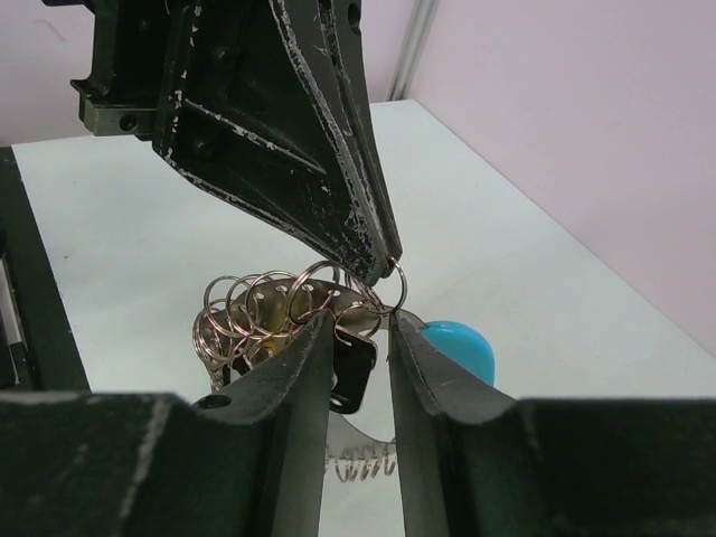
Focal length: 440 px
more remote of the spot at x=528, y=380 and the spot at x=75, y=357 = the spot at x=528, y=380
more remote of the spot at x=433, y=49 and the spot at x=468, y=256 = the spot at x=433, y=49
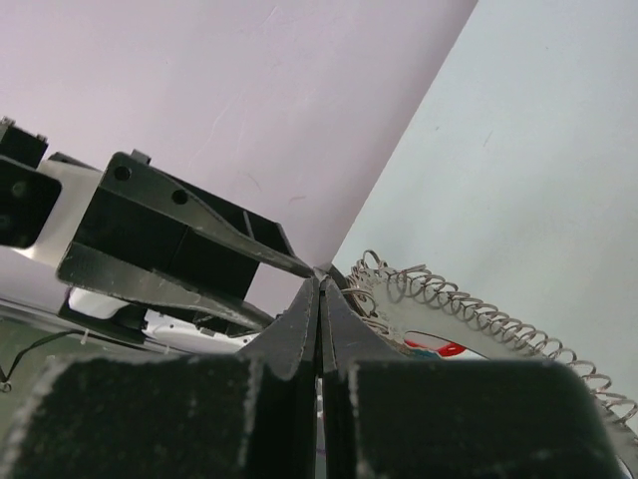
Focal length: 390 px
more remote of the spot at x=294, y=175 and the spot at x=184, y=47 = the spot at x=294, y=175
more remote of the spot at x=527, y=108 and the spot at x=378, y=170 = the spot at x=378, y=170
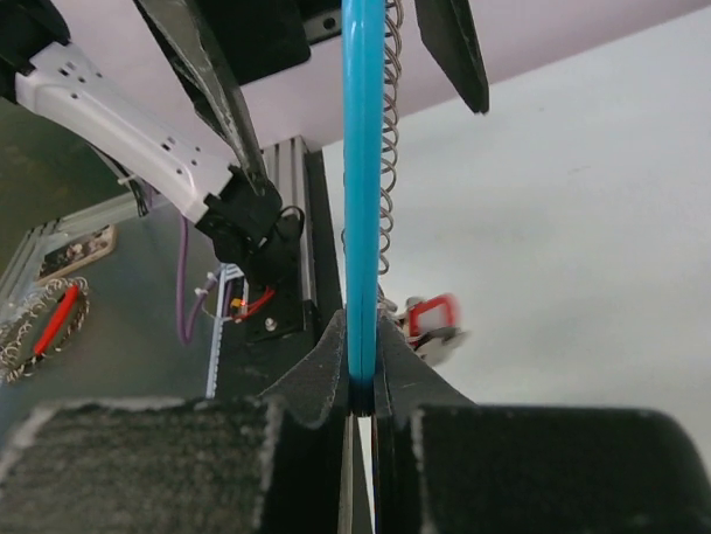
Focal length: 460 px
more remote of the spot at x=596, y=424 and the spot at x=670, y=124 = the spot at x=670, y=124
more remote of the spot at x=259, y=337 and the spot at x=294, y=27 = the spot at x=259, y=337
